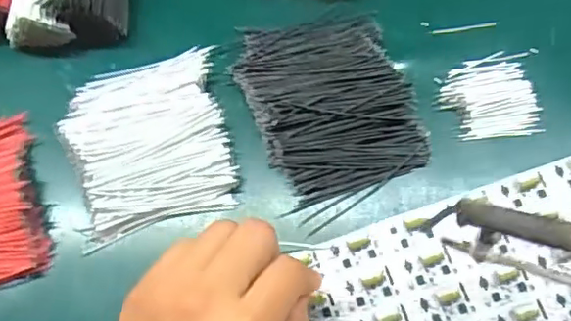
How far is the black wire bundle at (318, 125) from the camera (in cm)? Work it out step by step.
Endpoints: (244, 28), (319, 231)
True size ≈ 13.2 cm
Apparent size = √((319 − 244)² + (231 − 28)²) = 216 px
Focal length ≈ 590 px
Distance = focal length × true size / apparent size = 590 × 13.2 / 216 = 36.1 cm
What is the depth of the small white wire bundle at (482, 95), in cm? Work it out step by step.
Endpoints: (434, 102), (539, 103)
True size ≈ 6.5 cm
Apparent size = √((539 − 434)² + (103 − 102)²) = 105 px
Distance = focal length × true size / apparent size = 590 × 6.5 / 105 = 36.5 cm
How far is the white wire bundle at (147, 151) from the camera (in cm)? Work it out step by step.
Endpoints: (130, 68), (163, 221)
True size ≈ 9.3 cm
Apparent size = √((163 − 130)² + (221 − 68)²) = 157 px
Distance = focal length × true size / apparent size = 590 × 9.3 / 157 = 34.9 cm
